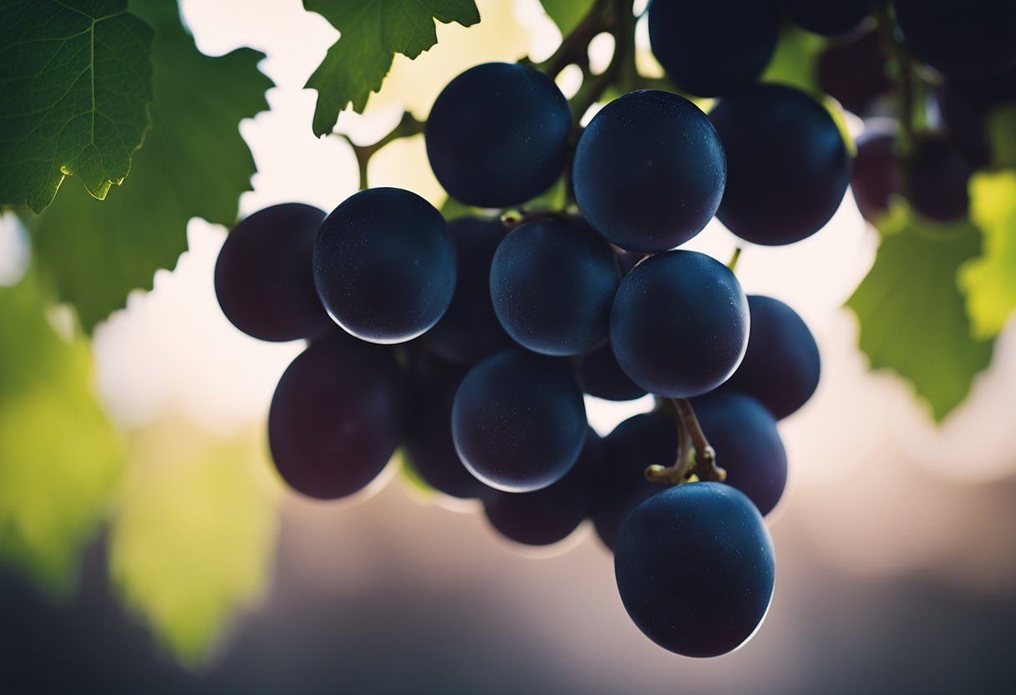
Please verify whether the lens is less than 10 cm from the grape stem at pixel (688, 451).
No
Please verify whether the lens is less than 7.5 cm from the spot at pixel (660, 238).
No
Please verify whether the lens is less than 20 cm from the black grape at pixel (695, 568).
Yes
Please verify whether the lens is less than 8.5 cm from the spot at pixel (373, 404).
No
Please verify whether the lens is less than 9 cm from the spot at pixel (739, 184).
No
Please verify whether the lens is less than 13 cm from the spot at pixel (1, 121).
No
